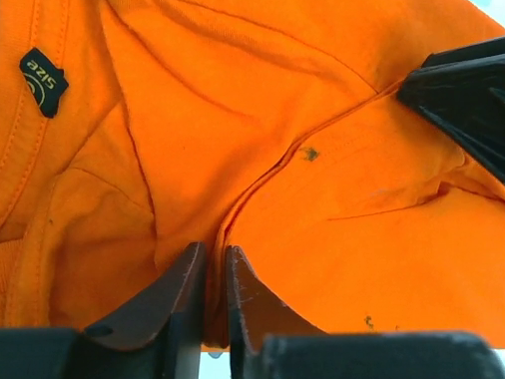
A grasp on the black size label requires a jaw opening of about 0.5 inches.
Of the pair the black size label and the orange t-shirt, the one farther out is the orange t-shirt.
